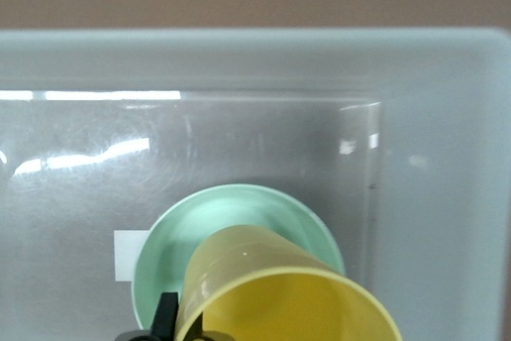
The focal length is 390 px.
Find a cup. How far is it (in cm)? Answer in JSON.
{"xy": [272, 297], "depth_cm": 22.6}
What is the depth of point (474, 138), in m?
0.17
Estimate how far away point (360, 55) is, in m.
0.16
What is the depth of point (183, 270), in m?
0.25
